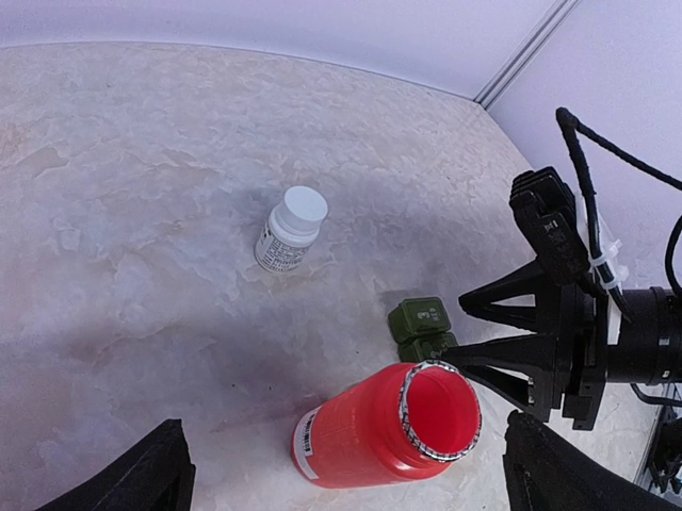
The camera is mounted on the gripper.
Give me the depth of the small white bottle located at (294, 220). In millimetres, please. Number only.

221

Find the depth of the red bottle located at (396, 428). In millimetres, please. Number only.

125

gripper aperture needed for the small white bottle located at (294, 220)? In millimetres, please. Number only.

31

